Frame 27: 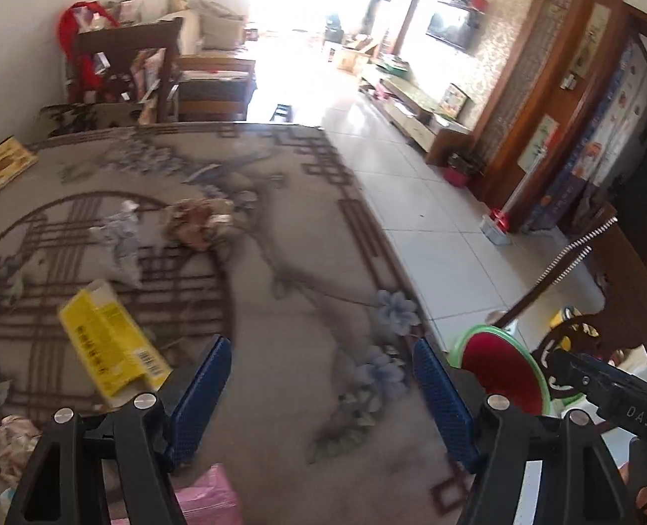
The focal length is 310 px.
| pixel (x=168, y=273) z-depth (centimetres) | 32 |
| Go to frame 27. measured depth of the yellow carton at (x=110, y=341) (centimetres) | 21 |
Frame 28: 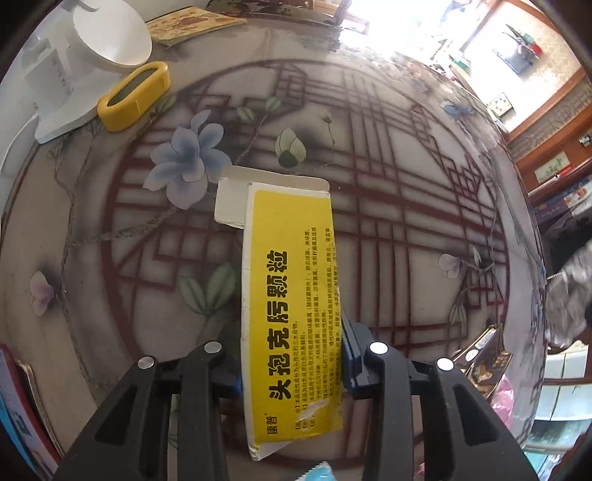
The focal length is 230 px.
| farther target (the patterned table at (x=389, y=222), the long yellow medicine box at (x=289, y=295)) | patterned table |
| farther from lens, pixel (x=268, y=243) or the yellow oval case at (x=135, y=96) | yellow oval case at (x=135, y=96) |
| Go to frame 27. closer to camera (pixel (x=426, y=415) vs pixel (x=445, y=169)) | pixel (x=426, y=415) |
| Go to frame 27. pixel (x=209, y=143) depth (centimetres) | 52 |
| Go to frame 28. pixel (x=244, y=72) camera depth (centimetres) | 19 |
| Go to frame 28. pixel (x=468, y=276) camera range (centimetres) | 17 |
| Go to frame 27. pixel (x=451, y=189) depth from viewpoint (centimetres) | 228 |
